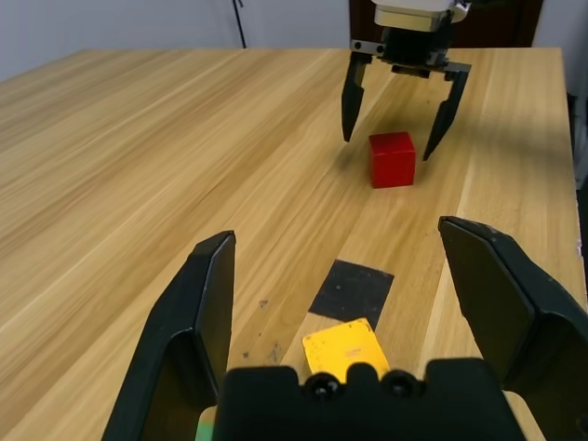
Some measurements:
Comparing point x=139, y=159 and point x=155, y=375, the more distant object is point x=139, y=159.
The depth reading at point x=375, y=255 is 29.7 centimetres.
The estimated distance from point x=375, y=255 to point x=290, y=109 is 30.0 centimetres.
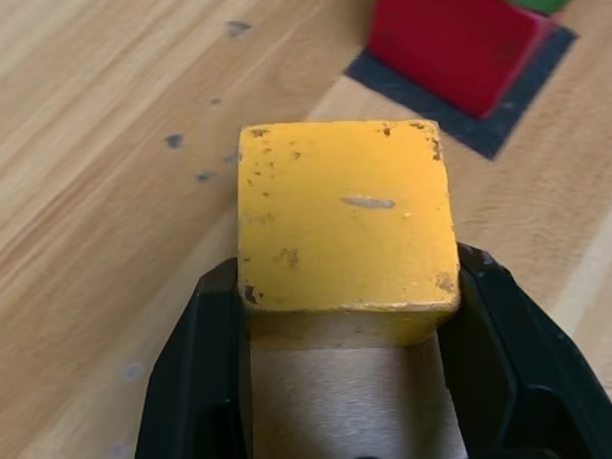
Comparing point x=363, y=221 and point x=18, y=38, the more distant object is point x=18, y=38.
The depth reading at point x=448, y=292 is 9.8 centimetres.
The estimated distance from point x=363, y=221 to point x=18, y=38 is 12.9 centimetres.
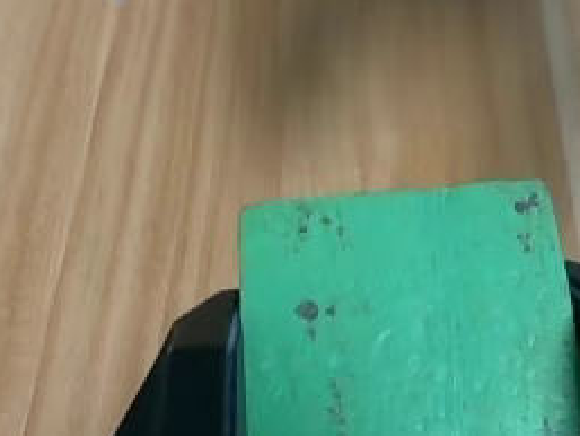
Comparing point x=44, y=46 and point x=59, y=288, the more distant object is point x=44, y=46.
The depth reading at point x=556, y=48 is 28.4 centimetres.
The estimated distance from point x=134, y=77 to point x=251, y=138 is 4.4 centimetres.
